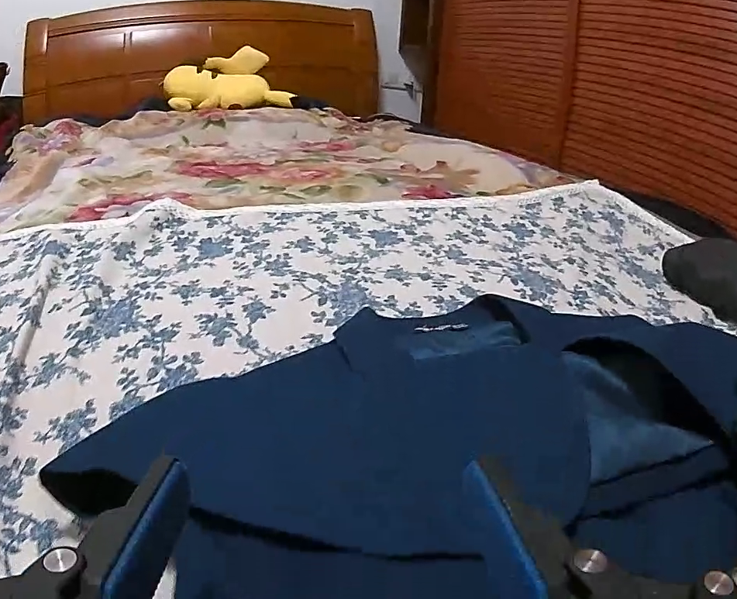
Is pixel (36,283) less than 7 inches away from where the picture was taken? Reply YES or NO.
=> NO.
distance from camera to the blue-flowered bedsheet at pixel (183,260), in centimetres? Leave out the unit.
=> 50.6
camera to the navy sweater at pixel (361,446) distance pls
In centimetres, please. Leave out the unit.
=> 19.6
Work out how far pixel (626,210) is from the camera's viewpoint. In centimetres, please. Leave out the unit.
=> 80.2
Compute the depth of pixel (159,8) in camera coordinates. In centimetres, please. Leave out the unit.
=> 146.6
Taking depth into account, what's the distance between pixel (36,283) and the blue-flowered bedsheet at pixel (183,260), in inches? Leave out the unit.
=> 6.6
